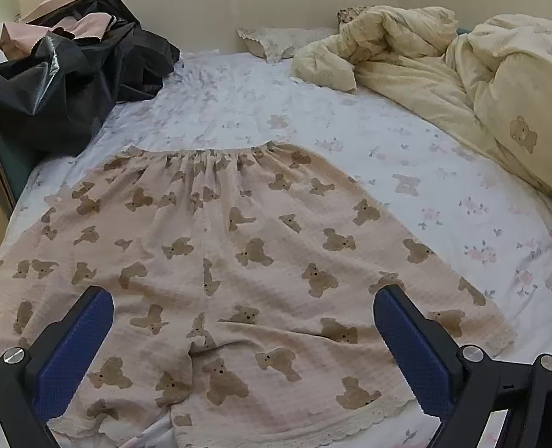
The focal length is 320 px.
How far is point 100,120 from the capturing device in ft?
2.176

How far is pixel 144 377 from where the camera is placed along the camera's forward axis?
25.4 centimetres

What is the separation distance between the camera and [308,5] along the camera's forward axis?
51.45 inches

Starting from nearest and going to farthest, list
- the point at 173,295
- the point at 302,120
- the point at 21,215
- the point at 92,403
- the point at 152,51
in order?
the point at 92,403, the point at 173,295, the point at 21,215, the point at 302,120, the point at 152,51

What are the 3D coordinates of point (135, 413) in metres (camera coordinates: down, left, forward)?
(0.168, 0.115, 0.218)

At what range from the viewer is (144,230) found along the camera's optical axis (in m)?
0.411

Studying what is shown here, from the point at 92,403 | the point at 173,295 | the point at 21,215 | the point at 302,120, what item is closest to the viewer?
the point at 92,403

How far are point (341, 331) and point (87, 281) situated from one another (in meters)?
0.295

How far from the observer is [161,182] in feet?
1.590

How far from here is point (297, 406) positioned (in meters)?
0.243

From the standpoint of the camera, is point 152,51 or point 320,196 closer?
point 320,196

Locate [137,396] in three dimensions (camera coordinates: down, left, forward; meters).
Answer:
(0.158, 0.118, 0.232)

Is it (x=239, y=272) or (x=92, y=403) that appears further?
(x=239, y=272)

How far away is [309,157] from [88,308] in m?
0.478

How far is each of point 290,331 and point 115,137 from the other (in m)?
0.579

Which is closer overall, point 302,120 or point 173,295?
point 173,295

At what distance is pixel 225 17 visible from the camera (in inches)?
50.51

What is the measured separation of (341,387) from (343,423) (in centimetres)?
3.6

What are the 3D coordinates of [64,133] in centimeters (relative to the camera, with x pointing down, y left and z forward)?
(-16.7, 40.2, 48.6)

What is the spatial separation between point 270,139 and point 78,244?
1.307 feet

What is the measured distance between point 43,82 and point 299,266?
56.4 cm

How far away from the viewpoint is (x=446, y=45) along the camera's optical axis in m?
0.741

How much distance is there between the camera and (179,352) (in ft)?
0.878
